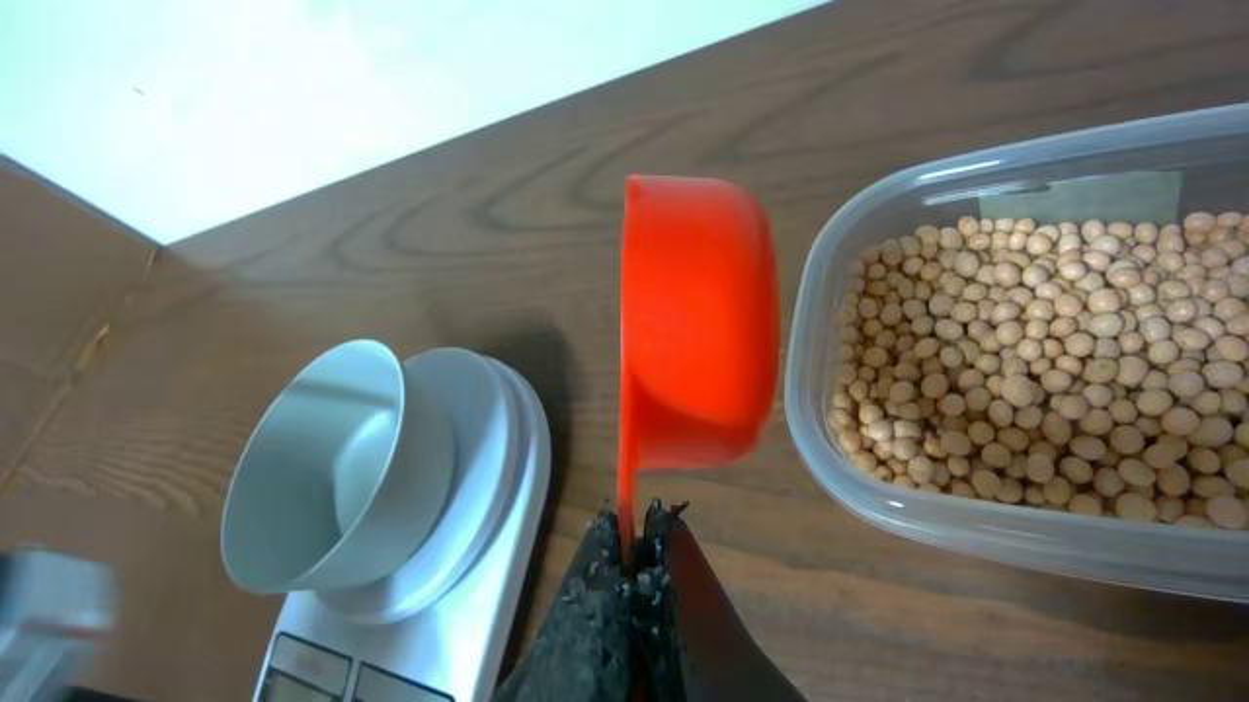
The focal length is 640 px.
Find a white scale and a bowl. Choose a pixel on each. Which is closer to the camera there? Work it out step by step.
White scale: at (397, 640), depth: about 28.6 cm
Bowl: at (340, 484), depth: about 33.4 cm
Compare the depths: 28.6 < 33.4
Closer to the camera: white scale
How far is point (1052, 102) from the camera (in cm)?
26.9
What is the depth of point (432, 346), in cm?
42.5
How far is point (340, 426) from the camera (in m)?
0.337
